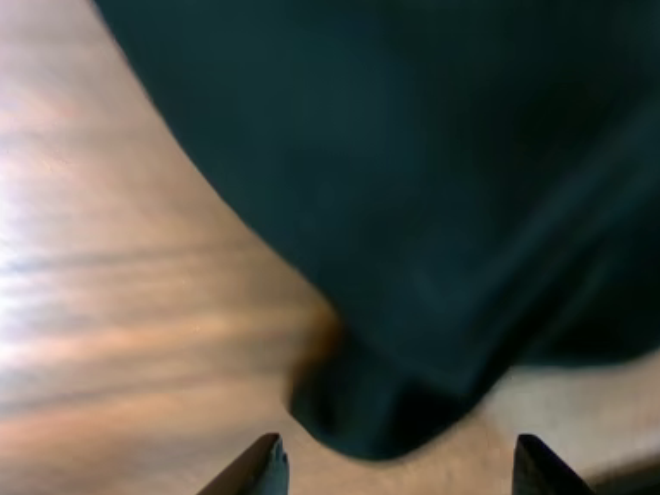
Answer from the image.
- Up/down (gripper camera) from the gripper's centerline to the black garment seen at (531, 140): up
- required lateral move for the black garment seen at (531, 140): right
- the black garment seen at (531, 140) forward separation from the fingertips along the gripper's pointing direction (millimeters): 59
